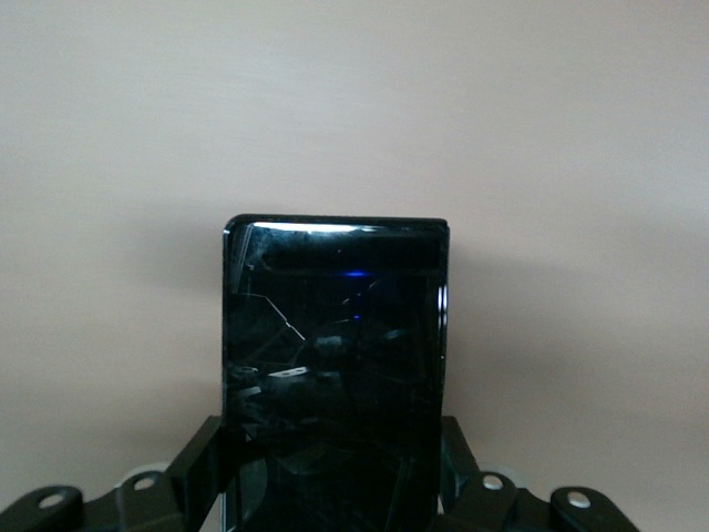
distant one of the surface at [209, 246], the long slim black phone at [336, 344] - the surface at [209, 246]
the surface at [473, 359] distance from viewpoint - 216 millimeters
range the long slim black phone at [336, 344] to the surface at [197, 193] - 105 millimeters
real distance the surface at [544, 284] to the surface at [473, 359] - 51 millimeters
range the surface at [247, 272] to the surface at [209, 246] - 75 millimeters
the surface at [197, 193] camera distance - 191 millimeters
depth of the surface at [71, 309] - 197 millimeters
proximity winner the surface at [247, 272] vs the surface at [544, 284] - the surface at [247, 272]
